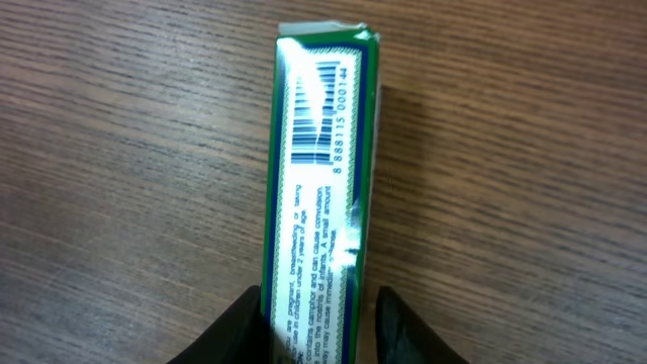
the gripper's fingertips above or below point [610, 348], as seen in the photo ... above
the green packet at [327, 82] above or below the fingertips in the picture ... above
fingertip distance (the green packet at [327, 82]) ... 6.1 centimetres
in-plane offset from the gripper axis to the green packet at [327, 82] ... right by 0.2 centimetres, then up by 6.1 centimetres
